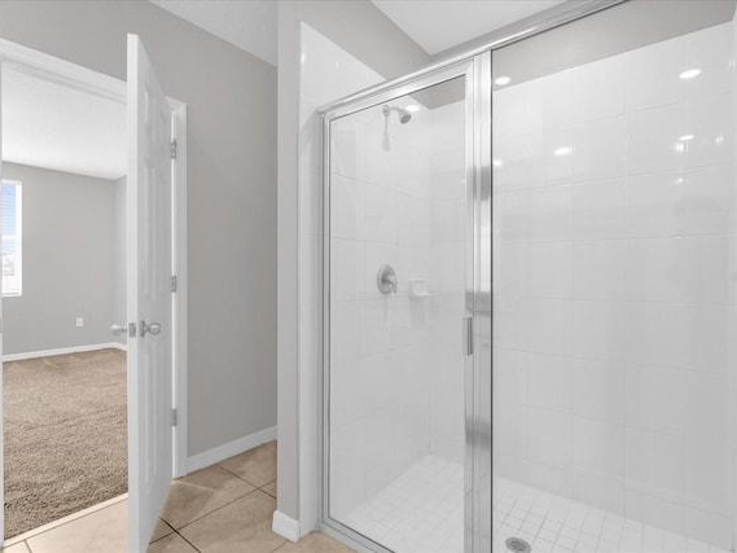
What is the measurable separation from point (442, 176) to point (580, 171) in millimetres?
664

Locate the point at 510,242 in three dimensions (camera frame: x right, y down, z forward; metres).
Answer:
(0.55, -0.13, 1.62)

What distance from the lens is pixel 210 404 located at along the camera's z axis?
2423 mm

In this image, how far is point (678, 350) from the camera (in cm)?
166

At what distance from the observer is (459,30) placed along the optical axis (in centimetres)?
242

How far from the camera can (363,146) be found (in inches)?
69.5

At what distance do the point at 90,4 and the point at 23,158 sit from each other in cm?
446

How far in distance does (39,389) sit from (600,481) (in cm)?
456

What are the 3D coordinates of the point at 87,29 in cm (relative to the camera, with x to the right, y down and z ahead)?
(-126, -111, 188)

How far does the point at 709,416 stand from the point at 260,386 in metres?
2.30

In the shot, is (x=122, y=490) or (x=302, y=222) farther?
(x=122, y=490)

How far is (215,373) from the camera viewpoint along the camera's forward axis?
246cm

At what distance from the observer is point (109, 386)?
158 inches

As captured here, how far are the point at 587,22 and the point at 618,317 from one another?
1145mm

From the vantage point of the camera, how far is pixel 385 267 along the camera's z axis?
1760 millimetres

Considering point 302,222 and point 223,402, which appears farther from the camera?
point 223,402

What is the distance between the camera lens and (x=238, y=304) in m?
2.60

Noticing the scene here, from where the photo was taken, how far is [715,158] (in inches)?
59.3

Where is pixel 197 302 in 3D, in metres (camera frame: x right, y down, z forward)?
(-0.97, 0.15, 2.36)

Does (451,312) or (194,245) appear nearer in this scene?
(451,312)

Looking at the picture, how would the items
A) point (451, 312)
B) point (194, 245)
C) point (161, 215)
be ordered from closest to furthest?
point (451, 312)
point (161, 215)
point (194, 245)

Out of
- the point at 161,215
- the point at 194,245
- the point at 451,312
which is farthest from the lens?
the point at 194,245

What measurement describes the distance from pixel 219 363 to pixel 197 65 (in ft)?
5.55
